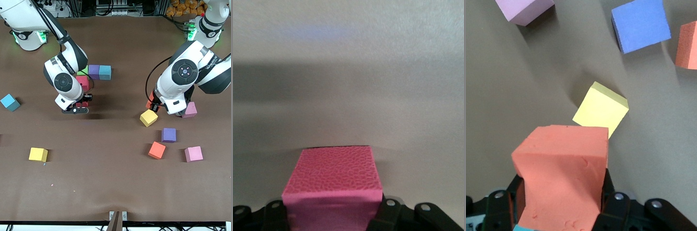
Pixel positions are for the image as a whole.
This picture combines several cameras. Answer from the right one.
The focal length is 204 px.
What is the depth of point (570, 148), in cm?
13.5
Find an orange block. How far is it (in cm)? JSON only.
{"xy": [563, 176], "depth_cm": 12.9}
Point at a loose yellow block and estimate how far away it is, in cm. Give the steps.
Position in the image: (601, 110)
Edges: (583, 100), (620, 121)
Size in the image = √((620 − 583)² + (121 − 100)²) = 43 px
Physical size ≈ 6.3 cm
Distance = focal length × physical size / size in the image = 204 × 6.3 / 43 = 29.9 cm
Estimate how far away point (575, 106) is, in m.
0.367
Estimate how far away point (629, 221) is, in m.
0.100
